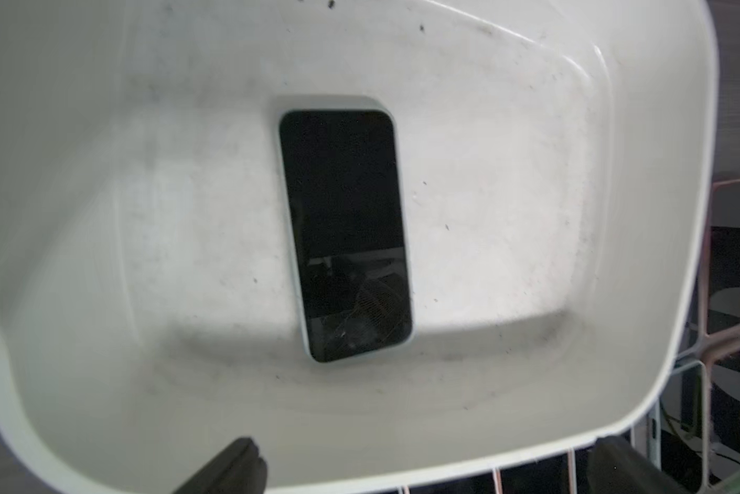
The phone: how wide? -> 0.069 m
